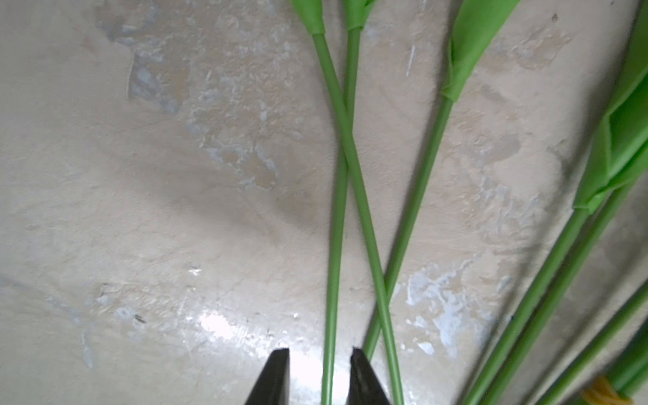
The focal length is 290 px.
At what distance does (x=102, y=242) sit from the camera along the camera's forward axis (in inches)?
4.97

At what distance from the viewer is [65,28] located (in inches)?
4.48

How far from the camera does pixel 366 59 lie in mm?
123

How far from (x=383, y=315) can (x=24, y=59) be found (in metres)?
0.181

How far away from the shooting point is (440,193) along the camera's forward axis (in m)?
0.133

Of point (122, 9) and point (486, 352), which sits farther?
point (486, 352)

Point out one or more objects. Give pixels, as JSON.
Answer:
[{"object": "rubber band", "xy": [605, 403]}]

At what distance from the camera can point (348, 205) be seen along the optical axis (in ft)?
0.429

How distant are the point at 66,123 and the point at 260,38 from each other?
87mm

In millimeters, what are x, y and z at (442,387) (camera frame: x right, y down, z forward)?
(58, 85, 146)

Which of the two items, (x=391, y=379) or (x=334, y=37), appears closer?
(x=334, y=37)

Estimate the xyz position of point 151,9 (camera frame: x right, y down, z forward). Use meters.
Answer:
(-0.069, -0.073, 0.115)

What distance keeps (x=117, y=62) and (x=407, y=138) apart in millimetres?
124

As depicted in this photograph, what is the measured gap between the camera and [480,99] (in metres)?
0.128

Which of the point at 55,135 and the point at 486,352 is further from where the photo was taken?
the point at 486,352

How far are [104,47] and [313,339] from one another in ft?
0.483

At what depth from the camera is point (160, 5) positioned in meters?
0.115

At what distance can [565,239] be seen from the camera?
0.129 meters
